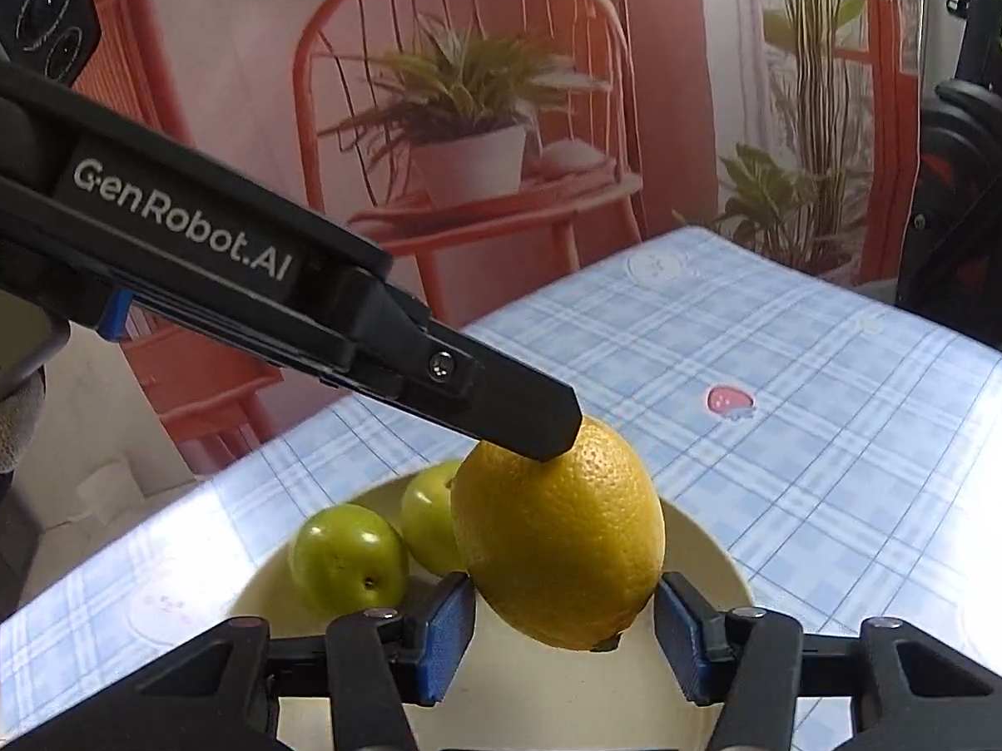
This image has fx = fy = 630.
The yellow lemon sits, compared with the blue plaid cloth at (872, 461), to the left in the photo.
the yellow lemon is the destination; in depth from the camera, the potted plant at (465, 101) goes closer
the depth move for the yellow lemon to reach the yellow plate at (521, 694), relative to the camera, is farther
